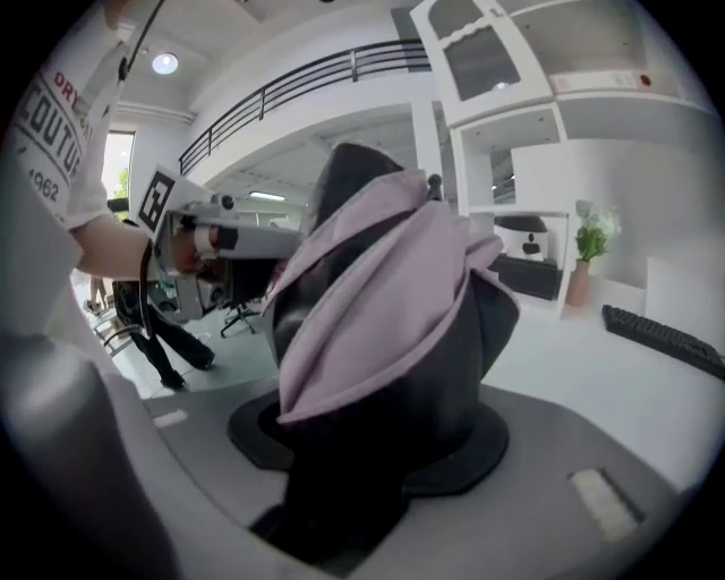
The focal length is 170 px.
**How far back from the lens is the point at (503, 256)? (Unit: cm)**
~44.5cm

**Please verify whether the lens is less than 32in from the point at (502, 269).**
yep

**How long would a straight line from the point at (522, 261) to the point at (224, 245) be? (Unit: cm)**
~61.4cm

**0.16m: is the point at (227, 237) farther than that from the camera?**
nope

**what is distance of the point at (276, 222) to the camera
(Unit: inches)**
~48.7in

